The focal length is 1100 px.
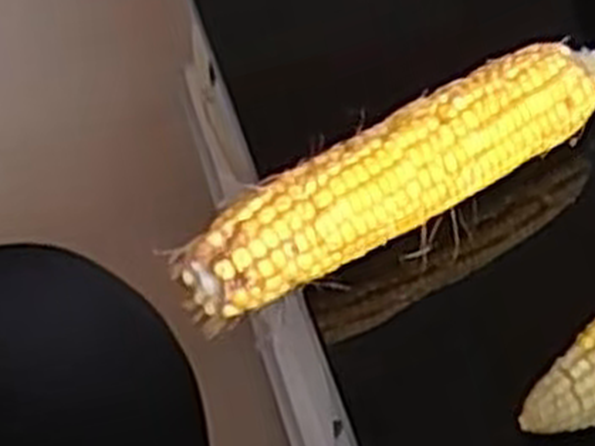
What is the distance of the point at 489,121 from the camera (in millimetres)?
427

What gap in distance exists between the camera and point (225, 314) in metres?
0.405

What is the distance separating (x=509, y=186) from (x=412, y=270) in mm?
57

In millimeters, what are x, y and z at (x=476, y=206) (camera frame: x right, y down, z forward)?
(73, -7, 446)

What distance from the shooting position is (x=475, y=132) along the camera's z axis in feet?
1.393

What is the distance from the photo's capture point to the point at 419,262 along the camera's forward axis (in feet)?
1.426

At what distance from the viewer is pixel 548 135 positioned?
0.442 meters

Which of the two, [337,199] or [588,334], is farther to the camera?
[337,199]

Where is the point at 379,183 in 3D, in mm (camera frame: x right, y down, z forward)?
(31, -15, 408)

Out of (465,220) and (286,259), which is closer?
(286,259)

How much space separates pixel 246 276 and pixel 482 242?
114 millimetres

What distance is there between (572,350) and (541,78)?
13.1 centimetres

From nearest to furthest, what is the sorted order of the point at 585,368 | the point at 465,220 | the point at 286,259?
the point at 585,368, the point at 286,259, the point at 465,220

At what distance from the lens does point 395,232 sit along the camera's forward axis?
0.421 m

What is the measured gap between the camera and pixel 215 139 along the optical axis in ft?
2.851

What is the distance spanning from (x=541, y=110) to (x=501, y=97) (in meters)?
0.017

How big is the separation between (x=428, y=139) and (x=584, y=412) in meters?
0.125

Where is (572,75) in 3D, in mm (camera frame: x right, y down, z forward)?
(113, -61, 444)

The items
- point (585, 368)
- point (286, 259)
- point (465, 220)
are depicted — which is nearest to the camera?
point (585, 368)

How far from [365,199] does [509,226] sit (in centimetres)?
8.8

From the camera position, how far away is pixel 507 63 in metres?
0.444

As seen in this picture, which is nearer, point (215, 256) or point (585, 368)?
point (585, 368)

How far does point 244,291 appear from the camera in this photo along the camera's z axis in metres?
0.398
